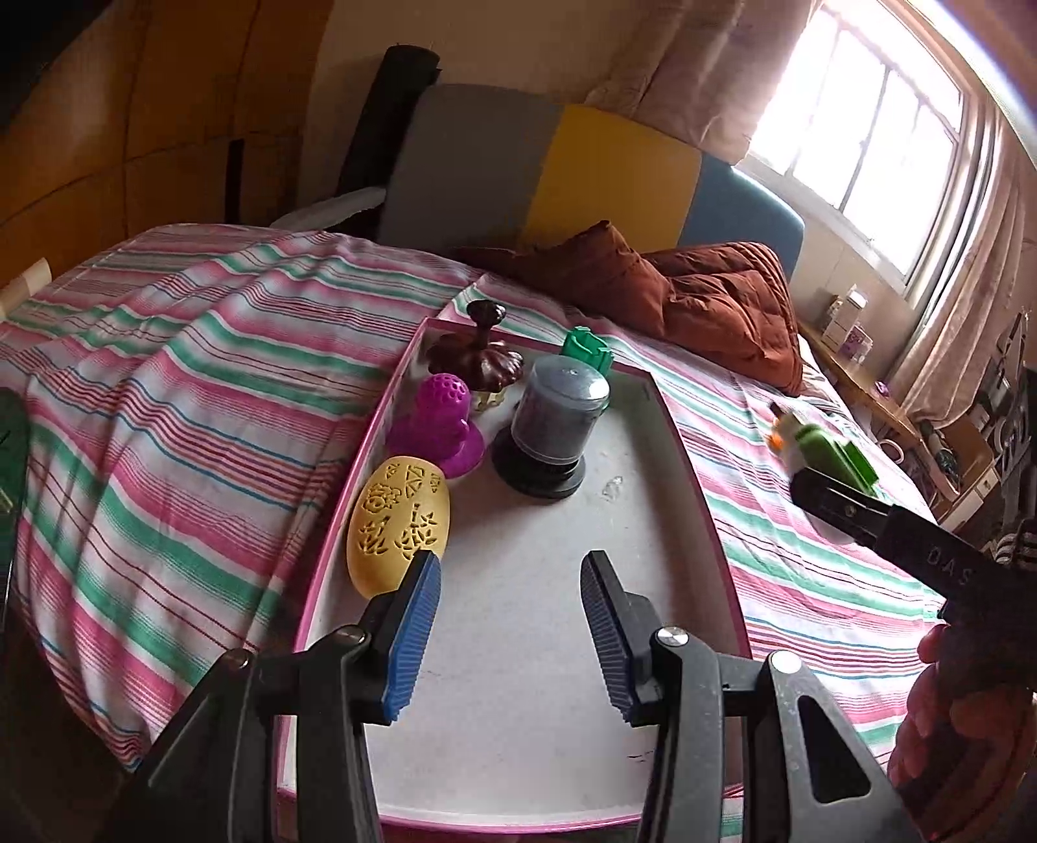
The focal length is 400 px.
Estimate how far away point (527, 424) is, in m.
0.208
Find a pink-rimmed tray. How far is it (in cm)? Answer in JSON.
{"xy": [509, 738], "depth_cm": 12.8}
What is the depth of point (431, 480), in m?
0.182
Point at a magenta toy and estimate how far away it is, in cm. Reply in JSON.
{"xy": [437, 434], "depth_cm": 21.0}
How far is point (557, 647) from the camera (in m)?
0.162
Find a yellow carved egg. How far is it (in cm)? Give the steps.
Pixel: (401, 513)
Endpoints: (349, 521), (447, 536)
Size in the image = √((447 - 349)² + (536 - 521)²) = 99 px
Actual size ≈ 4.2 cm
Distance = focal length × actual size / size in the image = 400 × 4.2 / 99 = 17.0 cm
